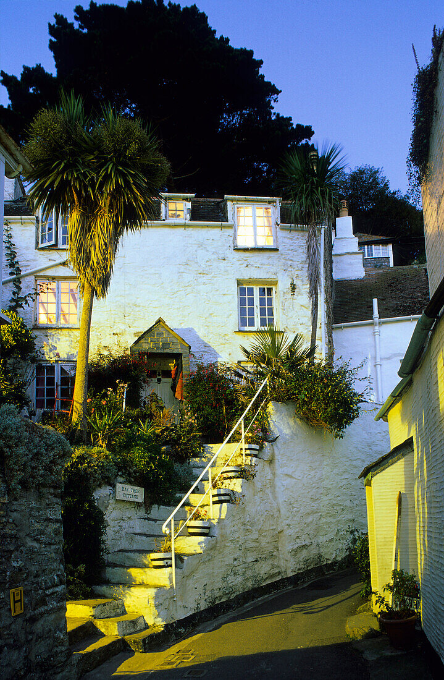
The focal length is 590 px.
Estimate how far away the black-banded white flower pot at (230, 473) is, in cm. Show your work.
Edge pixels: (220, 472), (240, 471)
Physical span ≈ 35.4 cm
Span in the image = √((240 − 220)² + (472 − 471)²) = 20 px
Distance from the camera = focal length × physical span ÷ span in the image = 590 × 35.4 ÷ 20 = 1044.3 cm
